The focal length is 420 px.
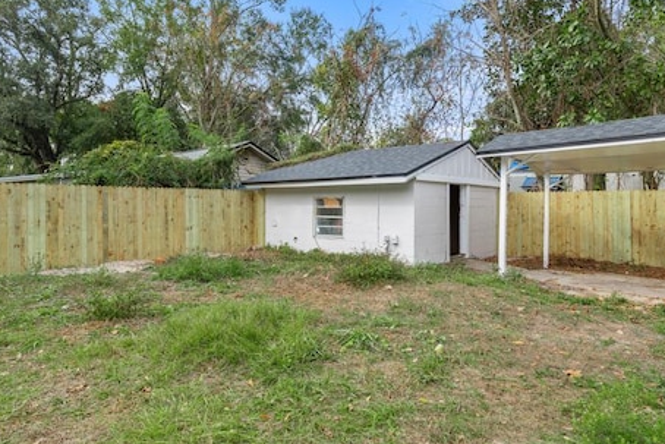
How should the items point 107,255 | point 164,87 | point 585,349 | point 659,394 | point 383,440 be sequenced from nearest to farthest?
1. point 383,440
2. point 659,394
3. point 585,349
4. point 107,255
5. point 164,87

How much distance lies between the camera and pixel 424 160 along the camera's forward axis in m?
8.91

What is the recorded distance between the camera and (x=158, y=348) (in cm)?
373

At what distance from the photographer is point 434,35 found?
52.4 feet

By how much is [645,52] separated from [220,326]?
468 inches

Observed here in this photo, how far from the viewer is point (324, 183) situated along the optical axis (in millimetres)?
9748

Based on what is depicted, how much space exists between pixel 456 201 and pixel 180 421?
894 centimetres

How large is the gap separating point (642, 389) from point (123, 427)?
11.7 ft

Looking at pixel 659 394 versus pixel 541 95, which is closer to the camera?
pixel 659 394

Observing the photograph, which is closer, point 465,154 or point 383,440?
point 383,440

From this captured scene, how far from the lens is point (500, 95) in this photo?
13366mm

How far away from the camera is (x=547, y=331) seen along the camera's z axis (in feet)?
15.0

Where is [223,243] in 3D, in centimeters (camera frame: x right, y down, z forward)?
(-286, 56, 1102)

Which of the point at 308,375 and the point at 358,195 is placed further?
the point at 358,195

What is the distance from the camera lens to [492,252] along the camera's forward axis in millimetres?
11416

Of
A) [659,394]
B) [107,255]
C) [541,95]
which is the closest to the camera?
[659,394]

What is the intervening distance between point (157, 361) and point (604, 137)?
6582 mm

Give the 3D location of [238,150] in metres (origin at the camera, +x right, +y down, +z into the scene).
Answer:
(-3.32, -2.54, 14.67)

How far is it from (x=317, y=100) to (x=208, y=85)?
18.4 feet

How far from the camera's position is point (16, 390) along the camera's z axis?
3.07m

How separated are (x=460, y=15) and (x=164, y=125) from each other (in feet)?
33.2

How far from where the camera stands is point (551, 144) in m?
6.80

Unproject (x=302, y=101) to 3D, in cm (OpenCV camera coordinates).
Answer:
(-166, -664, 2291)
